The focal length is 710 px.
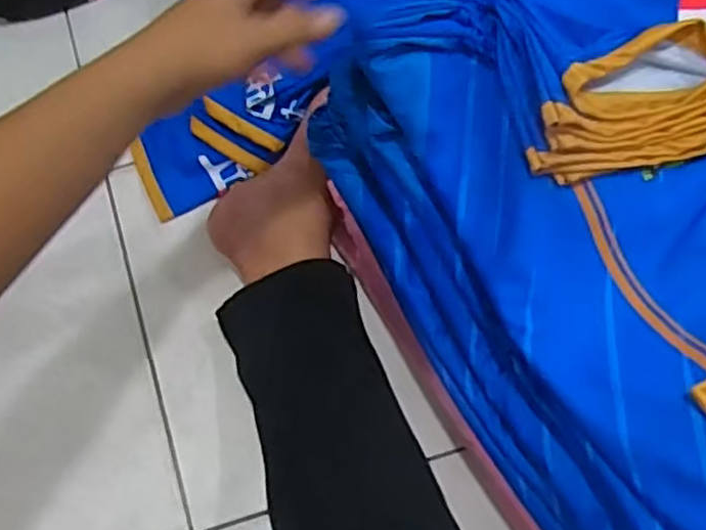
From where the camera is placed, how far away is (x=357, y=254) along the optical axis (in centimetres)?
71.7

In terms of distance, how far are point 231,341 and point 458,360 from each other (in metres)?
0.22

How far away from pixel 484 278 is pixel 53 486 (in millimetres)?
422

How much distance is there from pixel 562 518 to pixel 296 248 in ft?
1.03

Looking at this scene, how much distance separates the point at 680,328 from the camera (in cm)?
49.4

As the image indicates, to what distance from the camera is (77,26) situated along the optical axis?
34.52 inches

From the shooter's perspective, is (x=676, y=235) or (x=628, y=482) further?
(x=676, y=235)

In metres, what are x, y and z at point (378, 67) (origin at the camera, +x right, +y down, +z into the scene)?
(0.017, -0.142, 0.510)

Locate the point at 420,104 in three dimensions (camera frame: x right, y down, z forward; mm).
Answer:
(47, -115, 516)

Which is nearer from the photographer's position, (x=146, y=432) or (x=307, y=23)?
(x=307, y=23)

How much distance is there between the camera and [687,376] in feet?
1.54

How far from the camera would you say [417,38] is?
0.51 meters

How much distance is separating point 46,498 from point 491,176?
1.556 feet

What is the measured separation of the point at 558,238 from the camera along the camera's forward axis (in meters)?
0.51

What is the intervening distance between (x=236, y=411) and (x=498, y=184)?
32.5cm

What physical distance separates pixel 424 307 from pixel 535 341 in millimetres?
105

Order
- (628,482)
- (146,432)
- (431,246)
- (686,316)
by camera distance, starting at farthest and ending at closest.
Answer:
(146,432) → (431,246) → (686,316) → (628,482)

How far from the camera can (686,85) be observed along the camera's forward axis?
1.789 feet

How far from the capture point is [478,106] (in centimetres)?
51.7

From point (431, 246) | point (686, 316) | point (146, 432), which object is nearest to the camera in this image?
point (686, 316)

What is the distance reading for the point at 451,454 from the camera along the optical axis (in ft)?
2.15

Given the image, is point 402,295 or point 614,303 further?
point 402,295

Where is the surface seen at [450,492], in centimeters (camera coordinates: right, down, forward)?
(8.4, 20.0, 64.2)
